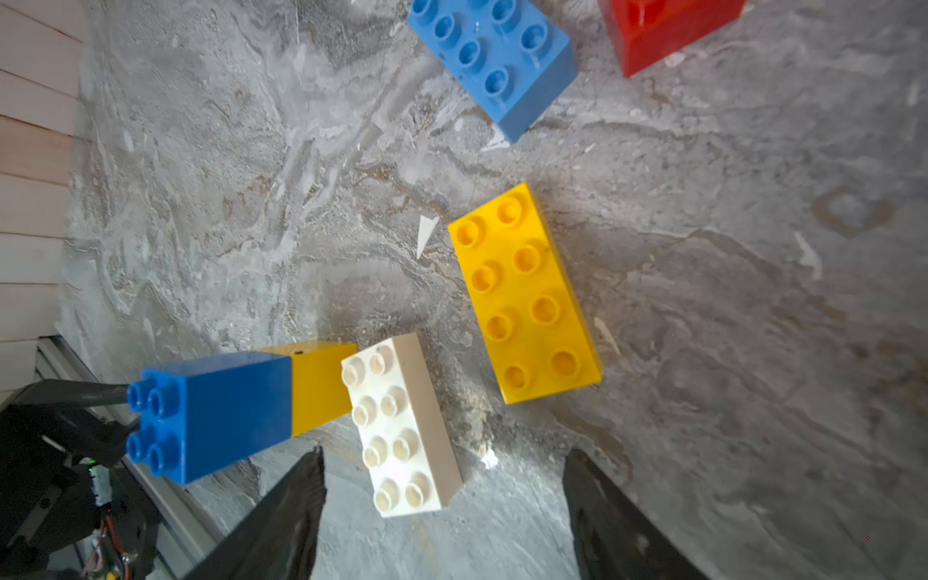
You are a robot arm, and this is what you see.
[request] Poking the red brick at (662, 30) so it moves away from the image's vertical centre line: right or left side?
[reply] left
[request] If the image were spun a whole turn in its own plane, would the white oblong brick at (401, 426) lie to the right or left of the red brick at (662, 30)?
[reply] left
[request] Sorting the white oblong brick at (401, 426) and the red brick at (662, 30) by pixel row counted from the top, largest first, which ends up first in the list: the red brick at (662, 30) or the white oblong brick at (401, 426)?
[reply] the white oblong brick
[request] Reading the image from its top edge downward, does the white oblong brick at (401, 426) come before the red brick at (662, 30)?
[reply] no
